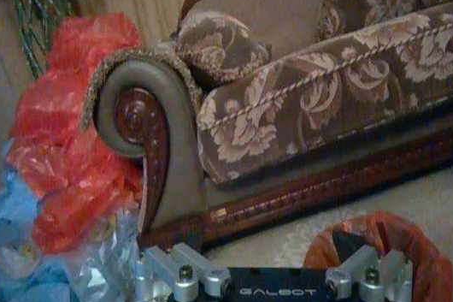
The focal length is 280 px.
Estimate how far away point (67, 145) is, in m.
1.16
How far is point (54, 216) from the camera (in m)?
0.91
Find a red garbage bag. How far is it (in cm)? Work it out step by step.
Position in the image: (81, 180)
Edges: (71, 18), (74, 245)
Apparent span = sqrt((74 - 71)**2 + (245 - 18)**2) = 227 px
Real span ~ 88.9 cm
Distance from the camera = focal length * real span / apparent span = 280 * 88.9 / 227 = 109.7 cm
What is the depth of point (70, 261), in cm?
91.5
